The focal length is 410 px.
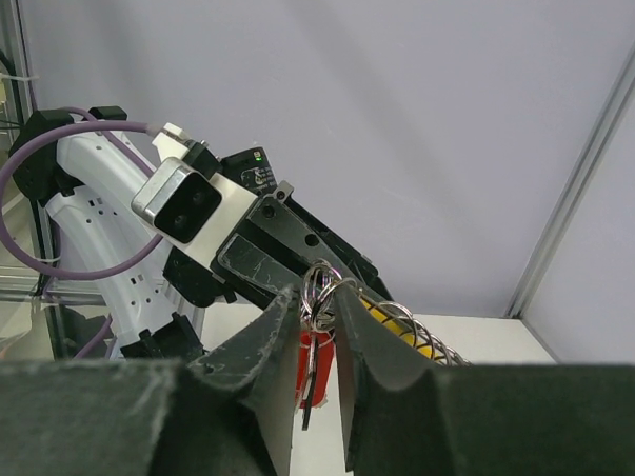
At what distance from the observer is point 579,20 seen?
694mm

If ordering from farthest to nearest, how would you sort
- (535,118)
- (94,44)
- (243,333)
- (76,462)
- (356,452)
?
(535,118) > (94,44) > (243,333) > (356,452) > (76,462)

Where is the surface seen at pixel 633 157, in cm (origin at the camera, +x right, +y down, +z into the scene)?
(56.7, -14.5, 72.4)

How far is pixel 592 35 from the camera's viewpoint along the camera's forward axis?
27.93 inches

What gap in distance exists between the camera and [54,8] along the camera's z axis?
1.961ft

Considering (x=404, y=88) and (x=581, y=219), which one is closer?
(x=404, y=88)

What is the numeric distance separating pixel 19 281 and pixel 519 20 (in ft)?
3.274

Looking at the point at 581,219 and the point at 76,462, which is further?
the point at 581,219

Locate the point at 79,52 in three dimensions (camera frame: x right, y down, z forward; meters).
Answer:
(-0.364, -0.284, 0.628)

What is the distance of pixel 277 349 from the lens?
8.7 centimetres

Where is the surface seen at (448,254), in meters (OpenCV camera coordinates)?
(0.284, 0.036, 0.889)

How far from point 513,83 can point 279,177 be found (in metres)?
0.454

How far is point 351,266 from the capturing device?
10.73 inches

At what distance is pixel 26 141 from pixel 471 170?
2.337 feet

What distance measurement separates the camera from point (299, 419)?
592 millimetres

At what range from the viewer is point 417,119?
0.741 metres

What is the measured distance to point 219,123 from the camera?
703 millimetres

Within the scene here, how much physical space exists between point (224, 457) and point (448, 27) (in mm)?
764

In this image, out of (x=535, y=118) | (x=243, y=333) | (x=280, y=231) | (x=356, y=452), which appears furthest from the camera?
(x=535, y=118)

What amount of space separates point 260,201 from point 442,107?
1.937 ft

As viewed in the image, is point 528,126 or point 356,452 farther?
point 528,126

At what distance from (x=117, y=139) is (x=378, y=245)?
0.552 meters

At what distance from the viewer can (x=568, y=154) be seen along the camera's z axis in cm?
81.1
